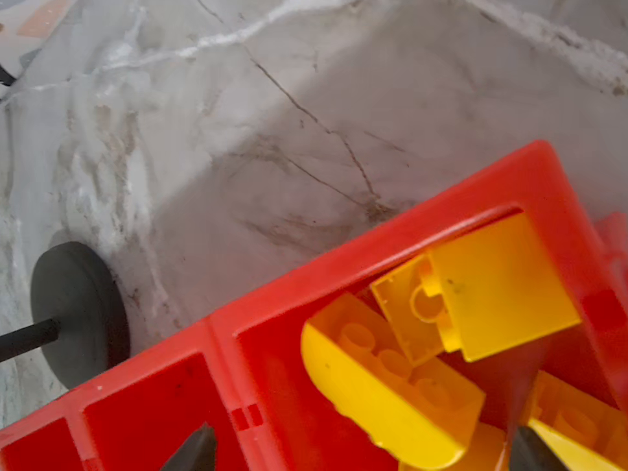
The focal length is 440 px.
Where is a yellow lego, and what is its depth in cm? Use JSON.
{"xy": [413, 406], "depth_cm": 15.0}
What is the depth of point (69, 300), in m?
0.32
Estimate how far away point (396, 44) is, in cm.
18.5
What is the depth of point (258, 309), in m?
0.14
